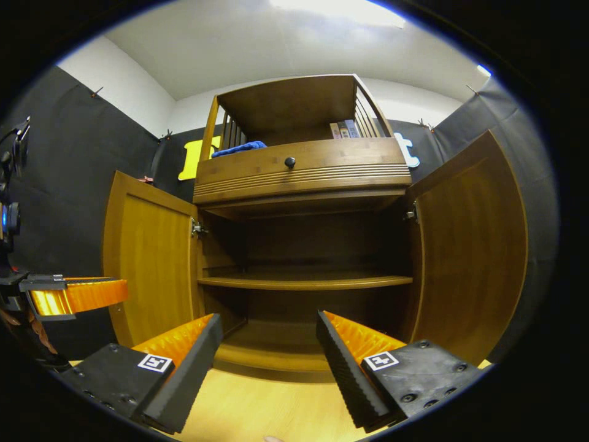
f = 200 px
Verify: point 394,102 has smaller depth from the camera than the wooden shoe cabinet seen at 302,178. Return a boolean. False
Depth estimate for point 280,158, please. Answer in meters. 0.296 m
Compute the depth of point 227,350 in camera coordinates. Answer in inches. 12.1 in
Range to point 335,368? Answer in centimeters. 7.9 cm
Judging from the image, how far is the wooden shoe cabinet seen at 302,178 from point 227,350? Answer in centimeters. 40.3 cm
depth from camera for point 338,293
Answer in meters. 0.508 m
